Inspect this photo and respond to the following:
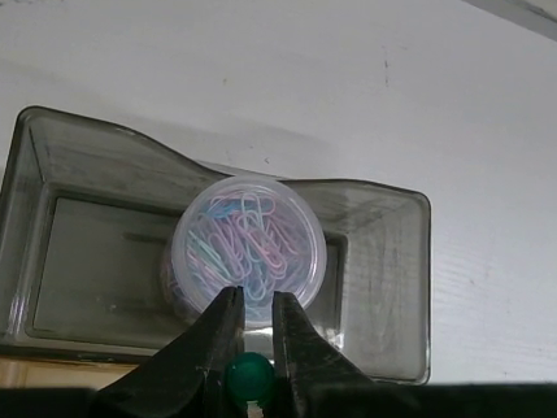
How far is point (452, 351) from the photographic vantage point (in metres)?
0.278

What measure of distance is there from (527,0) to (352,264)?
0.757 feet

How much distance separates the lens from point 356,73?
0.944 ft

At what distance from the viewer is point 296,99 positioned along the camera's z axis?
27.2 cm

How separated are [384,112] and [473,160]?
6.5 centimetres

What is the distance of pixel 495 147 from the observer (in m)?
0.314

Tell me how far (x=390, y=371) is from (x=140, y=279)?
11.5 centimetres

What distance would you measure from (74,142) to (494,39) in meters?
0.271

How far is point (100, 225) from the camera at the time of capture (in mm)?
224

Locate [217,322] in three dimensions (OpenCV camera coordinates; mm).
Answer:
(-14, 26, 113)

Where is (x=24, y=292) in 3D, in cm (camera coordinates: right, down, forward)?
(-10.3, 3.4, 20.2)

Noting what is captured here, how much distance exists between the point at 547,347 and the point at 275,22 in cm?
24.8

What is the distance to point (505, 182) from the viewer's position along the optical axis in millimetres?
313

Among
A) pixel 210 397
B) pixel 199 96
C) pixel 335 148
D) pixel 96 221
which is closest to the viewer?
pixel 210 397

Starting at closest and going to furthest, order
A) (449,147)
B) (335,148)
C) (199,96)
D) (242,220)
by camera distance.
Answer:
1. (242,220)
2. (199,96)
3. (335,148)
4. (449,147)

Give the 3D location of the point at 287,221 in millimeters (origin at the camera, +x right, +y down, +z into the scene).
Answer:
(4, 5, 198)

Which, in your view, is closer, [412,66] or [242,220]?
[242,220]

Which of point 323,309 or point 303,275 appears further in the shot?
point 323,309

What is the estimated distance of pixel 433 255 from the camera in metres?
0.284

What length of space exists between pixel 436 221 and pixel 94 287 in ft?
0.612

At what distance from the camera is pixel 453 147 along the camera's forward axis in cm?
30.3

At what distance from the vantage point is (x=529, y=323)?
11.83 inches
